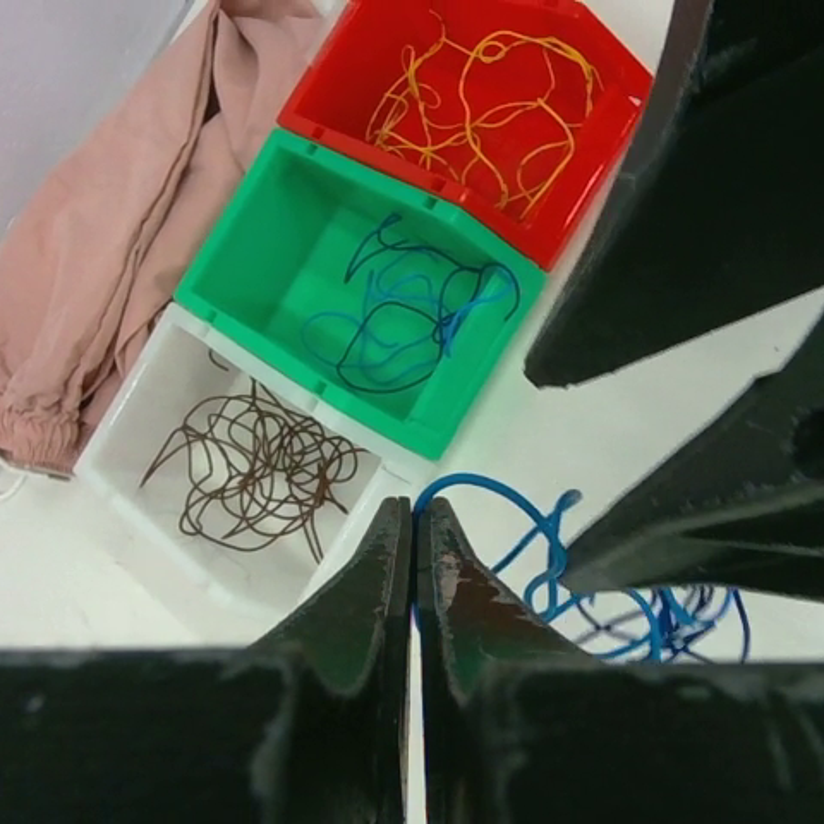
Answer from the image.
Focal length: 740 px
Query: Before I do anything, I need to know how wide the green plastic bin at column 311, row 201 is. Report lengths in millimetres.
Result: 119mm.
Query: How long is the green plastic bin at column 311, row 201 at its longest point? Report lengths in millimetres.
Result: 183mm.
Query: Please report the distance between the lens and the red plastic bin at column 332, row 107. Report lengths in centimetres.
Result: 45.3cm.
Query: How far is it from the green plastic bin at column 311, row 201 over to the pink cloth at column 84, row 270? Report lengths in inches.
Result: 6.3in.
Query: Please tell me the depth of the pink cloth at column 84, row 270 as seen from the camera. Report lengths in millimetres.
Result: 492mm.
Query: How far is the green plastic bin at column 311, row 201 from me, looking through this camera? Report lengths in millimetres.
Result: 478mm.
